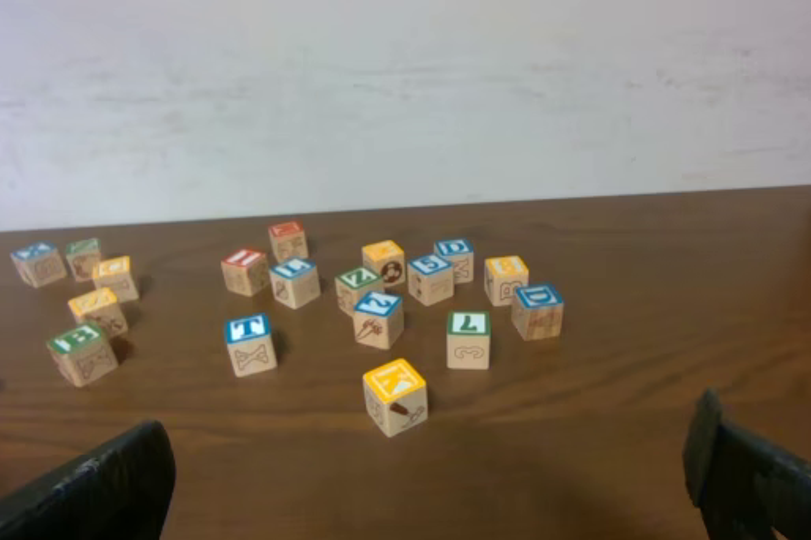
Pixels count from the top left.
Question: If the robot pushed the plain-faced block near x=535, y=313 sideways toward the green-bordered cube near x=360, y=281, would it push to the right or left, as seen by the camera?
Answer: Left.

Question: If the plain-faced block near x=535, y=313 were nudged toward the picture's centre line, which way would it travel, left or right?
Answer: Left.

